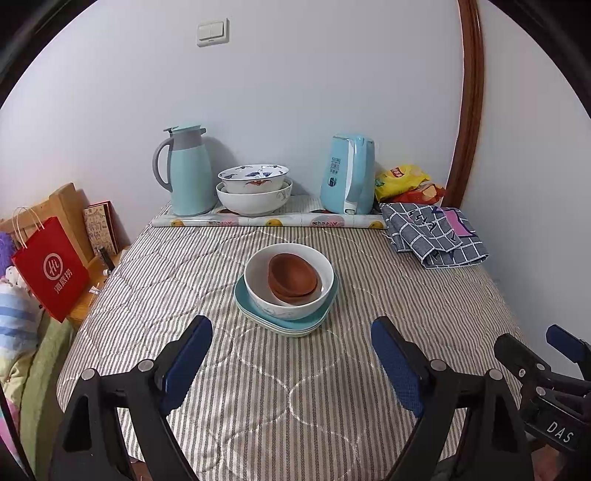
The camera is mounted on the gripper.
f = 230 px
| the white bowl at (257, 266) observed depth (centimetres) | 32.0 |
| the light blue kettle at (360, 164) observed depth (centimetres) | 43.6 |
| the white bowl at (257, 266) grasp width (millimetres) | 119 |
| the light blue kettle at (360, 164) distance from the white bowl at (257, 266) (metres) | 0.307 |
